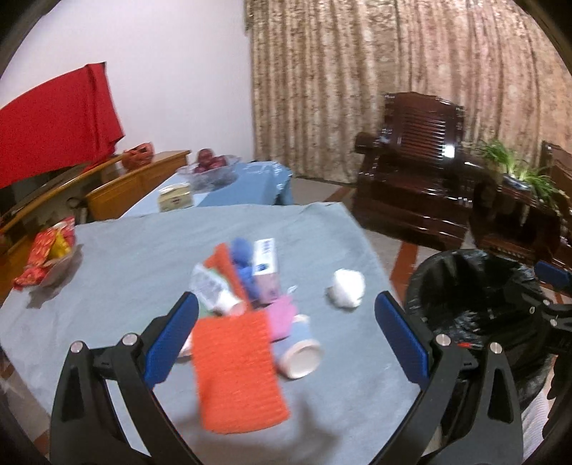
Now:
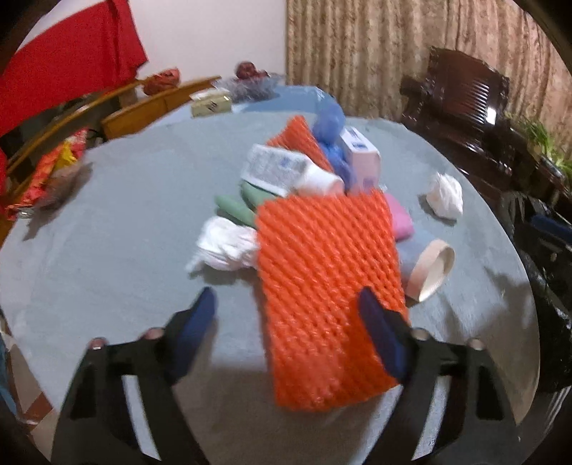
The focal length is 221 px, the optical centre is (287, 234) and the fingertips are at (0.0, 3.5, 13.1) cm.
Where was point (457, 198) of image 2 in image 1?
[351, 292]
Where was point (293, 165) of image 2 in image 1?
[216, 288]
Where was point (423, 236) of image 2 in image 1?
[297, 336]
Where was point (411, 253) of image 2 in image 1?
[283, 350]
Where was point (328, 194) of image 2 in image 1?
[232, 315]
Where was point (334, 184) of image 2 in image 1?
[236, 307]
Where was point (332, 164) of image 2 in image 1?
[242, 284]
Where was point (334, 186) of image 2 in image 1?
[236, 308]
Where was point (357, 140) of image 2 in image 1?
[264, 259]
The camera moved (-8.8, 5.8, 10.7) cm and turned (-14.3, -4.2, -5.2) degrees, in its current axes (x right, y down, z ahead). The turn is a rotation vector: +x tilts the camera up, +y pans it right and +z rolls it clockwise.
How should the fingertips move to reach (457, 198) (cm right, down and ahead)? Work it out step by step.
Match in image 1: (351, 292)
Lens distortion: too large to triangulate
Depth by eye ≈ 19.7 cm
Right of the camera ≈ 19.8 cm
Down from the camera ≈ -4.2 cm
Offset = (right, down, depth) - fingertips = (19.8, -4.2, 19.7) - (0.0, 3.5, 13.1) = (19.8, -7.7, 6.6) cm
If I closed now, would that point be between the fingertips? no
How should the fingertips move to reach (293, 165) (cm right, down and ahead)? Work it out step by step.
Match in image 1: (216, 288)
Lens distortion: too large to triangulate
Depth by eye ≈ 20.7 cm
Right of the camera ≈ 0.6 cm
Down from the camera ≈ -6.7 cm
Offset = (right, down, depth) - fingertips = (0.6, -6.7, 20.7) - (0.0, 3.5, 13.1) = (0.6, -10.2, 7.6) cm
If I closed now, would that point be between the fingertips? no
